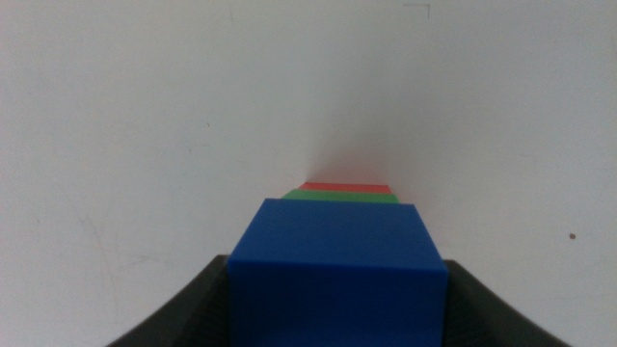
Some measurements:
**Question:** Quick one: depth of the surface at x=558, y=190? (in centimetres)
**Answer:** Around 25 cm

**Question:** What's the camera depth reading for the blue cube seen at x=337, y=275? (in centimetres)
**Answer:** Around 11 cm

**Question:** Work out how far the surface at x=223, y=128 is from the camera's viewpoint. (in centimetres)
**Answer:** Around 26 cm

